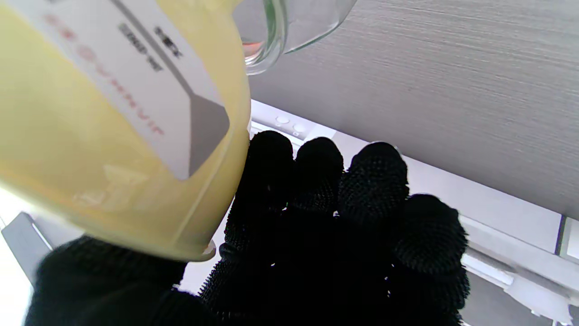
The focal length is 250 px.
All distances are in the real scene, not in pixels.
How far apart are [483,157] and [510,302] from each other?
6.59 inches

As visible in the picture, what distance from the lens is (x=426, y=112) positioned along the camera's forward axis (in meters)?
0.291

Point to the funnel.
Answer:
[112,118]

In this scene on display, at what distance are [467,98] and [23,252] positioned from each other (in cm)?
65.7

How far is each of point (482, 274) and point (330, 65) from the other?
0.311 m

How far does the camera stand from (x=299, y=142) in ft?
1.424

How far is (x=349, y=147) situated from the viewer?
1.374ft

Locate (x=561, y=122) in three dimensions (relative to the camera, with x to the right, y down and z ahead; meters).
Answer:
(0.225, -0.033, 0.209)

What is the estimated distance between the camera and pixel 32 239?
394 millimetres

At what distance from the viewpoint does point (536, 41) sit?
0.557ft

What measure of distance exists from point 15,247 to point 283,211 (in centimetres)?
55.4

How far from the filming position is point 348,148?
416mm

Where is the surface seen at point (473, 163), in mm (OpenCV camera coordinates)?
(235, 0, 321)

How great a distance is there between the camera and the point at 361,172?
0.088 m

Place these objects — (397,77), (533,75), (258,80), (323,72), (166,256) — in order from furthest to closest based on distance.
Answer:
(258,80) > (323,72) > (397,77) > (533,75) > (166,256)

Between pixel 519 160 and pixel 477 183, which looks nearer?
pixel 519 160

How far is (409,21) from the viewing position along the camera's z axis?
0.206 metres

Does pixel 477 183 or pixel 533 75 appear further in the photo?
pixel 477 183
